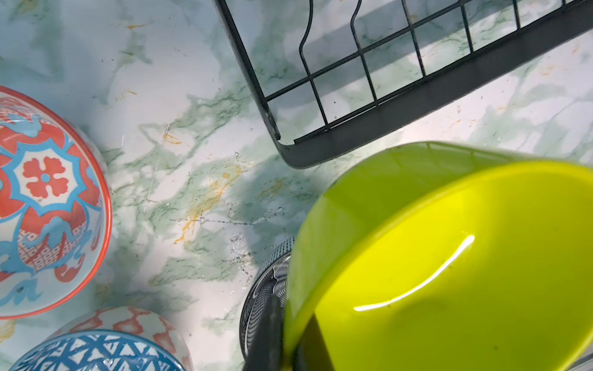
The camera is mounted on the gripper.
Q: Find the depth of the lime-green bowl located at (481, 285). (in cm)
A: 13.9 cm.
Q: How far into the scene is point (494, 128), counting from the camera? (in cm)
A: Depth: 24.0 cm.
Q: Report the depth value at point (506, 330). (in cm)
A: About 13.1 cm from the camera.
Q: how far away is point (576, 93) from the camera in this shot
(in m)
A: About 0.242 m.
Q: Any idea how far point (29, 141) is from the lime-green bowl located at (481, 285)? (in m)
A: It comes to 0.266 m.
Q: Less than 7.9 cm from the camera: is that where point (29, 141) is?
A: No.
